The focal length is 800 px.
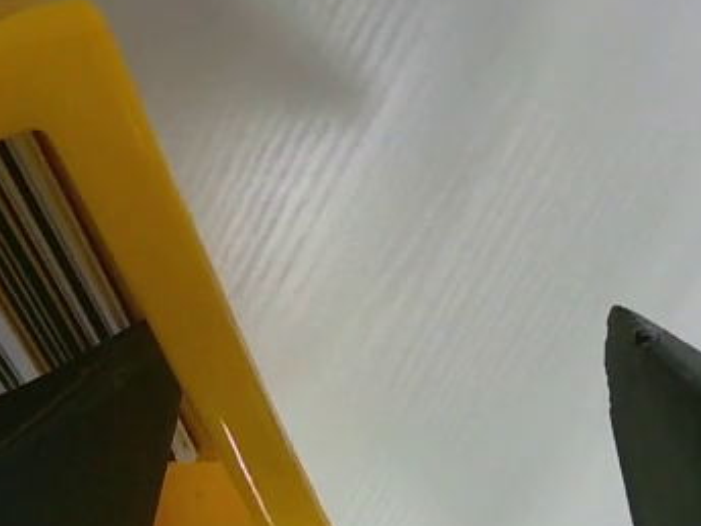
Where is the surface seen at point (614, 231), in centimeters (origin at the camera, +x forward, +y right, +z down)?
(23.0, 7.7, -0.9)

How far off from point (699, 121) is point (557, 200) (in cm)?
4.9

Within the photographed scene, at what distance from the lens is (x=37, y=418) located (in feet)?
0.314

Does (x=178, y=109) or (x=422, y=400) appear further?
(x=422, y=400)

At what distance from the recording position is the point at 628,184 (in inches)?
8.78

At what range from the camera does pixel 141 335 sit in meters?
0.129

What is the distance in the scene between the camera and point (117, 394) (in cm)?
11.6

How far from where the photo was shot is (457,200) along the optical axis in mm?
205

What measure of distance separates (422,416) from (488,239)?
0.060 metres

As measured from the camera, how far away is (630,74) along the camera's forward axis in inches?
8.02

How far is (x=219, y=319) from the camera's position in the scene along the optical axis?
117mm

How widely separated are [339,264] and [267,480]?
0.078 m

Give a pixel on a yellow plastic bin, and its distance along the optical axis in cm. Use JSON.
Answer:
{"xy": [162, 247], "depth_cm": 10.9}

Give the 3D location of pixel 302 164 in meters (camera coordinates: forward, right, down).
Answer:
(0.184, -0.011, -0.023)

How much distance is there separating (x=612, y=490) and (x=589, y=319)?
0.287ft

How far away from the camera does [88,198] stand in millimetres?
103

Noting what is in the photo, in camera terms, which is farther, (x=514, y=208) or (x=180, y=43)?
(x=514, y=208)
